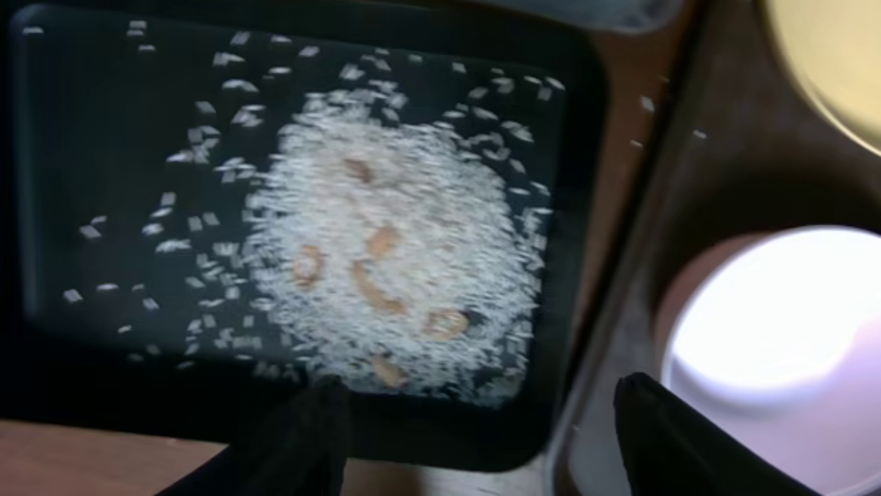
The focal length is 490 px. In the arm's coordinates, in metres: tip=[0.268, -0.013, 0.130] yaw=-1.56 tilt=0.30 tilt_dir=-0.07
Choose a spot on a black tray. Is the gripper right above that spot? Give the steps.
Black tray: pixel (67, 383)
Spot straight below the gripper: (470, 256)
Offset right in the picture ~ -0.204 m
Offset up in the picture ~ -0.067 m
Picture right, in the arm's axes = (cos(yaw), sin(yaw)) = (cos(-1.56), sin(-1.56)) = (0.011, -1.000)
Picture up, in the arm's axes = (-sin(yaw), cos(yaw)) = (1.000, 0.011)
Move = offset right * picture right + offset up * picture up = -0.204 * (0.011, -1.000) + (-0.067) * (1.000, 0.011) = (-0.069, 0.203) m
New position = tip + move = (0.268, -0.013) + (-0.069, 0.203) = (0.199, 0.190) m
Length of the move = sqrt((-0.069)**2 + 0.203**2) = 0.214 m
Lined up (within 0.02 m)? 0.214 >= 0.02, so no
